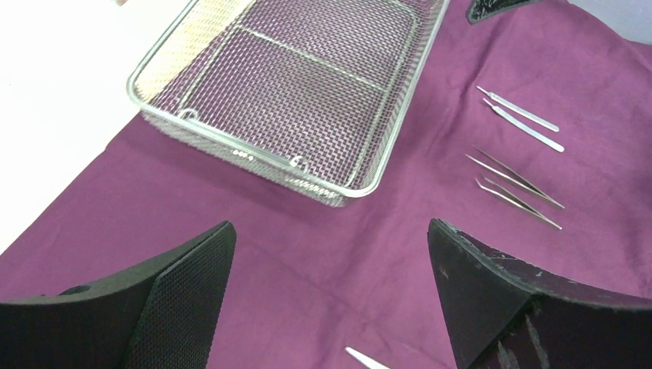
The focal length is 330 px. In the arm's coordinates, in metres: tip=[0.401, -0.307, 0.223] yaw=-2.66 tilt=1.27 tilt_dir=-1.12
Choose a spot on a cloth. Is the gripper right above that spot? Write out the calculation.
Cloth: pixel (331, 288)
Going straight down, the gripper lands at: (309, 280)
Error right in the image ≈ 0.023 m
Error up in the image ≈ -0.008 m
Image right, in the arm's axes = (cos(yaw), sin(yaw)) = (cos(-2.66), sin(-2.66)) = (-0.886, -0.463)
Image up, in the arm's axes = (-sin(yaw), cos(yaw)) = (0.463, -0.886)
Move = error right × image right + error up × image up = 0.023 × (-0.886, -0.463) + (-0.008) × (0.463, -0.886) = (-0.024, -0.004) m
New position = tip + move = (0.401, -0.307) + (-0.024, -0.004) = (0.377, -0.311) m
Distance to move = √((-0.024)² + (-0.004)²) = 0.024 m
Lined up (within 0.02 m)? 0.024 ≥ 0.02, so no
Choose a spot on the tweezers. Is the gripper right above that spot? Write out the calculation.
Tweezers: pixel (510, 176)
Going straight down, the gripper lands at: (309, 280)
Error right in the image ≈ 0.243 m
Error up in the image ≈ 0.128 m
Image right, in the arm's axes = (cos(yaw), sin(yaw)) = (cos(-2.66), sin(-2.66)) = (-0.886, -0.463)
Image up, in the arm's axes = (-sin(yaw), cos(yaw)) = (0.463, -0.886)
Move = error right × image right + error up × image up = 0.243 × (-0.886, -0.463) + 0.128 × (0.463, -0.886) = (-0.156, -0.226) m
New position = tip + move = (0.401, -0.307) + (-0.156, -0.226) = (0.245, -0.533) m
Distance to move = √((-0.156)² + (-0.226)²) = 0.275 m
Lined up (within 0.02 m)? 0.275 ≥ 0.02, so no
